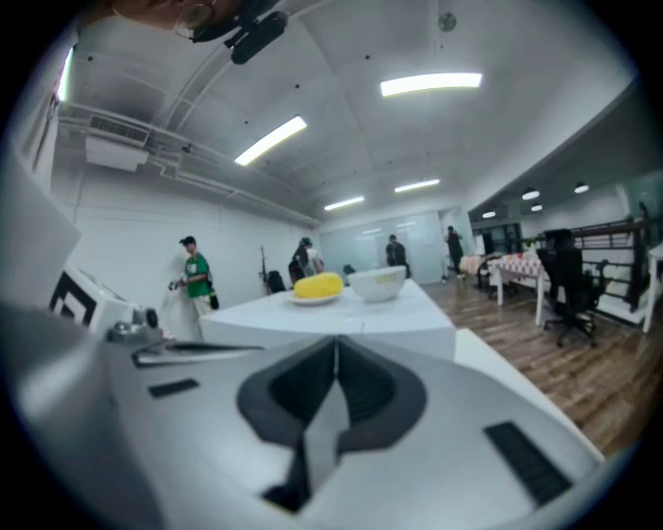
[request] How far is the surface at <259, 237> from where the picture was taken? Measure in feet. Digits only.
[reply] 12.8
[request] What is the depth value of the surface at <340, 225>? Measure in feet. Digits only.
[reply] 19.1
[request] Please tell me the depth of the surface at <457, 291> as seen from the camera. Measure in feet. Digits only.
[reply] 10.3
